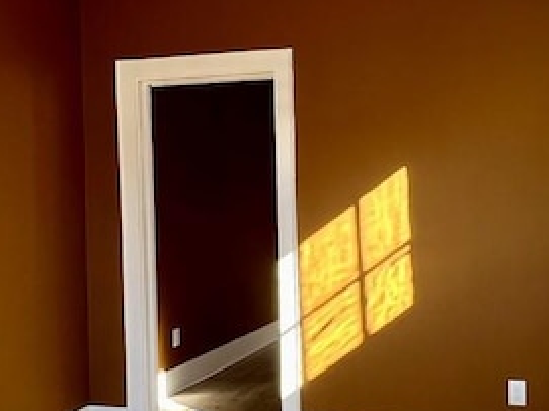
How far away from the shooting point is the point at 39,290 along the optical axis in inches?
161

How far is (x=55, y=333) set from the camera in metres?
4.20

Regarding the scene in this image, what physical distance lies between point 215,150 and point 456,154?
7.96ft

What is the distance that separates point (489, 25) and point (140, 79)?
181 cm

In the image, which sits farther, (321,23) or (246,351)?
(246,351)

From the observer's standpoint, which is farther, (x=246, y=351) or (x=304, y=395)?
(x=246, y=351)

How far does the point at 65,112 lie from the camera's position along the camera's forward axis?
14.1ft

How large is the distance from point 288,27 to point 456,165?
109 cm

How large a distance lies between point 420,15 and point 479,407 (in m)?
1.89

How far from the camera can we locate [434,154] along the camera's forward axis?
380cm

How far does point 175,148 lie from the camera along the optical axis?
5324 millimetres

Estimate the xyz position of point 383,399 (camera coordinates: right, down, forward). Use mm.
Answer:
(538, 952, 3910)

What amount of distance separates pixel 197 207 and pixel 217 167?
43cm

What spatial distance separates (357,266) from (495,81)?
1.10 m

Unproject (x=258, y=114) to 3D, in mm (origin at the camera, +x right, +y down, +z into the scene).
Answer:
(-118, -719, 6462)

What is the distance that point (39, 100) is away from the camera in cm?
410

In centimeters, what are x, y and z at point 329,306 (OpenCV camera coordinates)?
(28, 50, 400)

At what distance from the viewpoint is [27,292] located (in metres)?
3.99

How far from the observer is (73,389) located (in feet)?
14.2

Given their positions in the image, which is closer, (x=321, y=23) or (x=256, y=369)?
(x=321, y=23)

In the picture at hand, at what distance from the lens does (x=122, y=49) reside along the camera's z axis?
14.3ft
